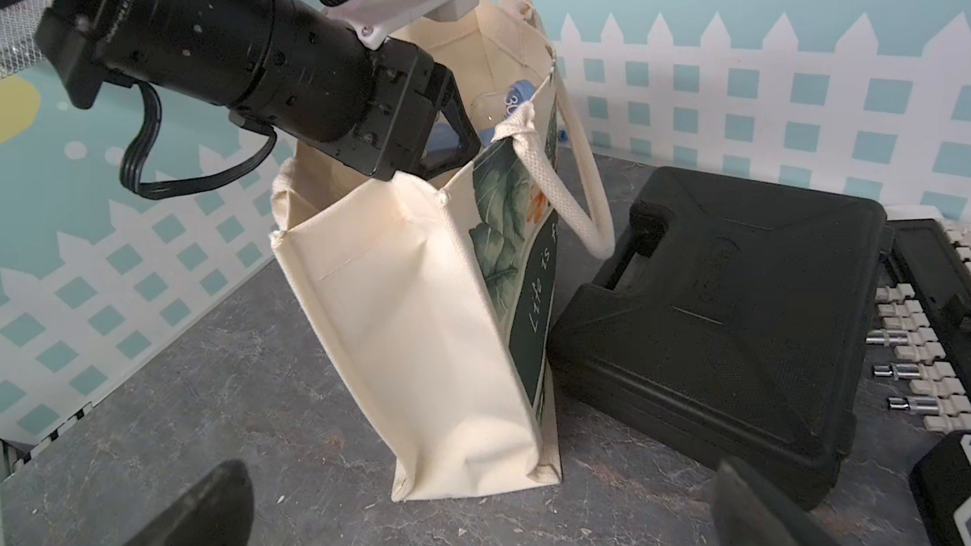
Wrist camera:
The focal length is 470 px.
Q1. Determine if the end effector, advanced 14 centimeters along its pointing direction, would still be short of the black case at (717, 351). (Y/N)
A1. Y

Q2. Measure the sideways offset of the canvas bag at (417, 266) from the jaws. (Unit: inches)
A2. left 1.5

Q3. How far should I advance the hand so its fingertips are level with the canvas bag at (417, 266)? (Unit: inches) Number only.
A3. 6.2

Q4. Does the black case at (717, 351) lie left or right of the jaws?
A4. right

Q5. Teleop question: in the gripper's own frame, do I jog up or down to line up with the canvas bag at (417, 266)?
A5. down

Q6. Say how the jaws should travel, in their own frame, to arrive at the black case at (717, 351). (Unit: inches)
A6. right 6.2, down 4.9, forward 7.5

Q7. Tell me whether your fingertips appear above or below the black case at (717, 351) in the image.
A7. below

